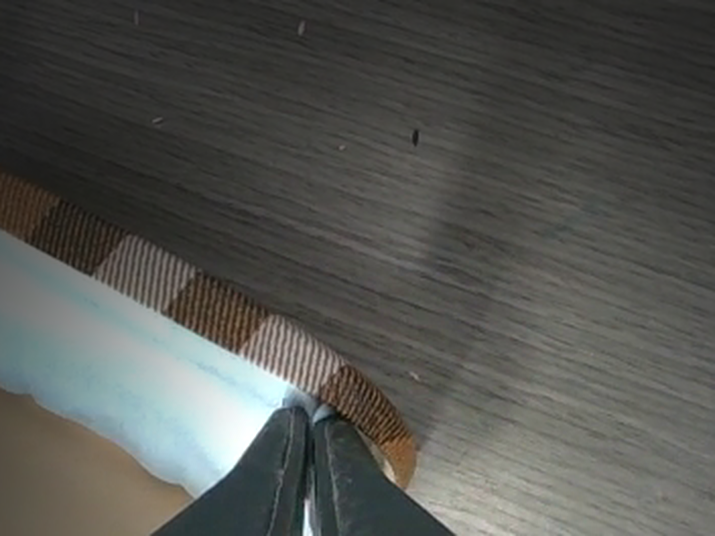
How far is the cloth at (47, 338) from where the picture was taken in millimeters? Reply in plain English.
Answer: It's roughly 179 mm from the lens.
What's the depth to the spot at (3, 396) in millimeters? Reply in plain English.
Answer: Estimated at 189 mm.
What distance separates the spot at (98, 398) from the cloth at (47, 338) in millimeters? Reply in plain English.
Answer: Roughly 18 mm.
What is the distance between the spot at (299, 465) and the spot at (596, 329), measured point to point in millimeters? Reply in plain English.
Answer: It's about 82 mm.
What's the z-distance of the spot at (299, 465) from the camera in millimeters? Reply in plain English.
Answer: It's 117 mm away.
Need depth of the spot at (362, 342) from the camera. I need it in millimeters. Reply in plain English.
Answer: Its depth is about 187 mm.
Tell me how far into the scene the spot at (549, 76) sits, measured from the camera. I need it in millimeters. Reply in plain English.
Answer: It's roughly 168 mm from the lens.
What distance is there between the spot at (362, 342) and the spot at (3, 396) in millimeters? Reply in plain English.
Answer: Looks like 89 mm.
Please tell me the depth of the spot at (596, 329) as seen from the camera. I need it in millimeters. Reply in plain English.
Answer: That's 171 mm.
